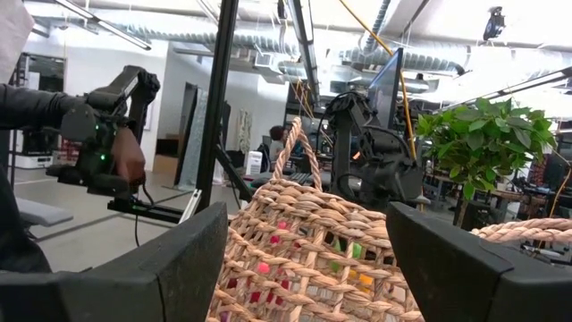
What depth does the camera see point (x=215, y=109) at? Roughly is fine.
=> Seen from the camera, point (x=215, y=109) lies at a depth of 76 centimeters.
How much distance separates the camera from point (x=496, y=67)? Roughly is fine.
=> The estimated depth of point (x=496, y=67) from the camera is 448 centimeters.
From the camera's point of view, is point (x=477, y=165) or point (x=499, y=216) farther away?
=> Checking point (x=499, y=216) against point (x=477, y=165), the farther from the camera turns out to be point (x=499, y=216).
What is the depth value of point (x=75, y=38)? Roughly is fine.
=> The range from the camera to point (x=75, y=38) is 505 centimeters.
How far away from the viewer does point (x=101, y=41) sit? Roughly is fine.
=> Point (x=101, y=41) lies at roughly 515 centimeters from the camera.
